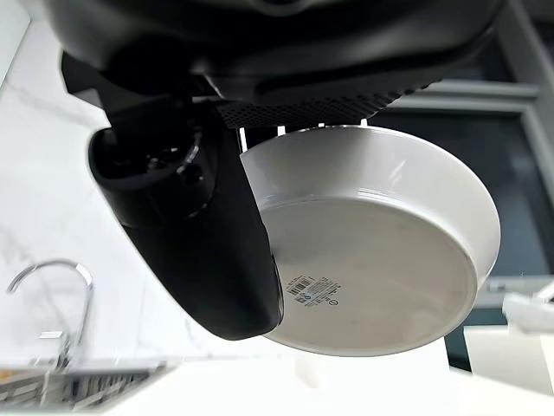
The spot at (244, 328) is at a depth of 8.2 centimetres.
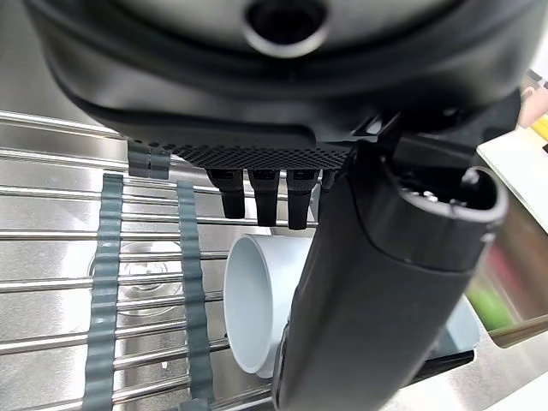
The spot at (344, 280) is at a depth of 6.0 centimetres.
